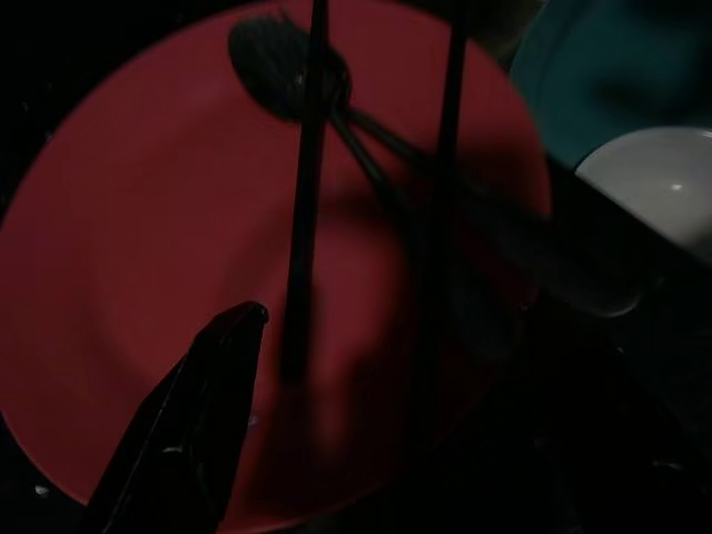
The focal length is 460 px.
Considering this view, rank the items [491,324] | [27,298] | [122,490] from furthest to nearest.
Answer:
[27,298], [491,324], [122,490]

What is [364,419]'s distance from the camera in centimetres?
12.8

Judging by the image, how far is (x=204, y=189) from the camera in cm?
19.6

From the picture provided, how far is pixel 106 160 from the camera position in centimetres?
20.0

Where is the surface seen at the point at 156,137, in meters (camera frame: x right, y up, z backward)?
(-0.093, 0.058, -0.207)

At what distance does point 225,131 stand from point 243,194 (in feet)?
0.118

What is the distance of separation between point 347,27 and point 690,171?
0.272 meters

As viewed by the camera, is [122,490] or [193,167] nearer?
[122,490]

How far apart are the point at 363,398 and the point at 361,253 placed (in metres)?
0.054

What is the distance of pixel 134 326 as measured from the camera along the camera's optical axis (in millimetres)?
170

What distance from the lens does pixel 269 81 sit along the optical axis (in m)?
0.202

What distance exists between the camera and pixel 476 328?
127 millimetres

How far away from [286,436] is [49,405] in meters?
0.080

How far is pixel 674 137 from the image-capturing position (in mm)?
328

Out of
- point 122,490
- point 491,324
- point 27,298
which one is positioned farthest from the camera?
point 27,298

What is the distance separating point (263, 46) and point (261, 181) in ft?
0.213

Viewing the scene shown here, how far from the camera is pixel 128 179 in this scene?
0.201 metres

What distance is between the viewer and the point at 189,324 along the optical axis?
16.8 centimetres

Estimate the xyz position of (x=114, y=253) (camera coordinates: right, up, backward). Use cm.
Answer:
(-10.2, 0.4, -18.7)

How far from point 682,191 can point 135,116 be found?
1.141 feet

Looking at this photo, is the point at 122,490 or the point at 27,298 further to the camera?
the point at 27,298

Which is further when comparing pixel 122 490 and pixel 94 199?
pixel 94 199

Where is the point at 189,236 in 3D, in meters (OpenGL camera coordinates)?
(-0.070, 0.011, -0.187)
